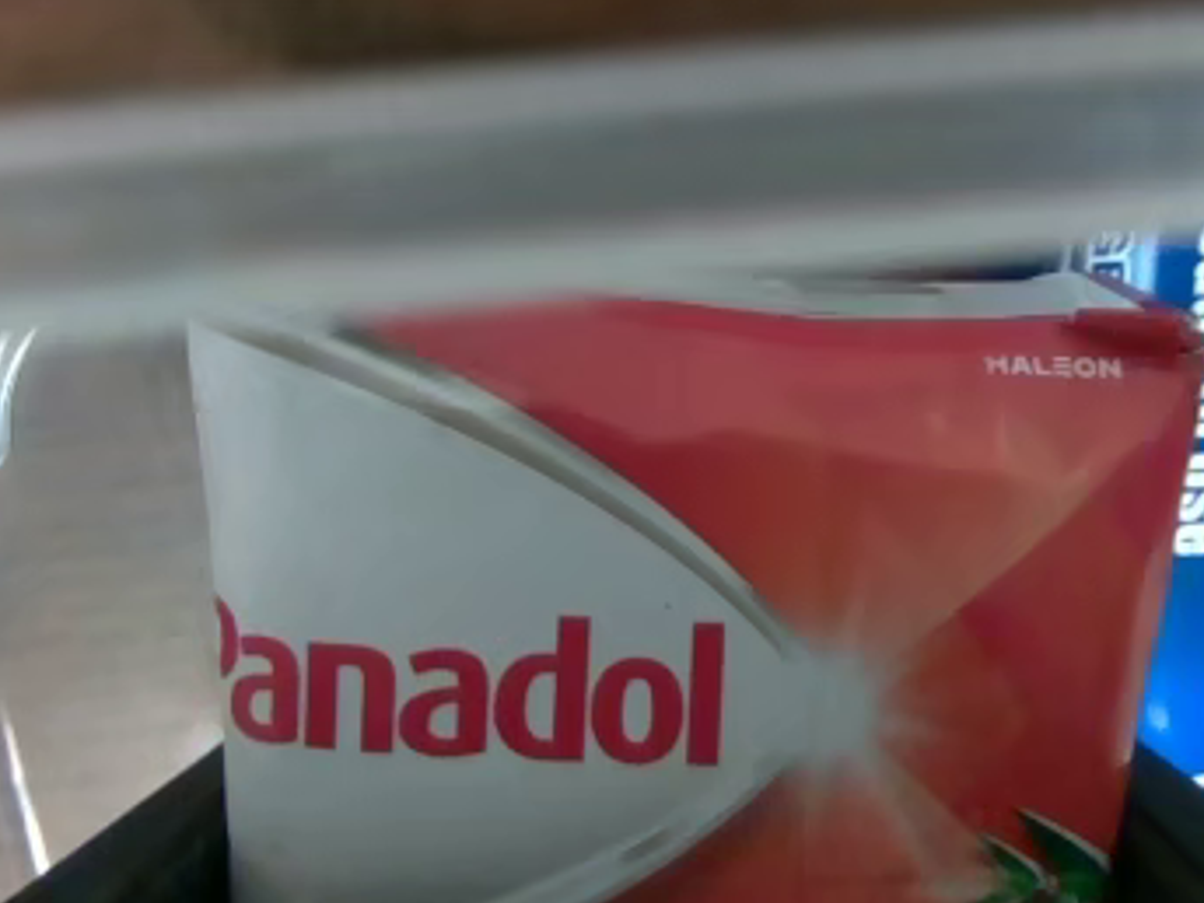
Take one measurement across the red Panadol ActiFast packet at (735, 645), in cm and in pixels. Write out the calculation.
True size ~ 5.9 cm
Edges: (222, 658), (1152, 635)
Size in pixels = sqrt((1152 - 222)**2 + (658 - 635)**2) = 930 px
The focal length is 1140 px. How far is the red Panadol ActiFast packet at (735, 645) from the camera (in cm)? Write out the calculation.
Depth = focal length * true size / size in pixels = 1140 * 5.9 / 930 = 7.2 cm
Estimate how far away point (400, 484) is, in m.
0.069
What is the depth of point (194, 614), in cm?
14.0
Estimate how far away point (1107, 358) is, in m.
0.070
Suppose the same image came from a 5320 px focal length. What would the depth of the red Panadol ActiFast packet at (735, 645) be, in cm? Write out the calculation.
Depth = focal length * true size / size in pixels = 5320 * 5.9 / 930 = 33.8 cm
